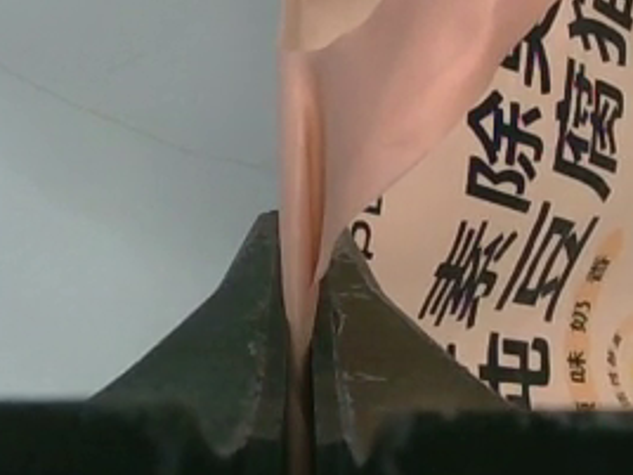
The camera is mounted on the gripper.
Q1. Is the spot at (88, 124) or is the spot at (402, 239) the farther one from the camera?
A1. The spot at (88, 124).

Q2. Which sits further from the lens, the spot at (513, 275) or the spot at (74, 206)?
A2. The spot at (74, 206).

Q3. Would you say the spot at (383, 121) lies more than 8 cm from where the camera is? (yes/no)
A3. Yes.

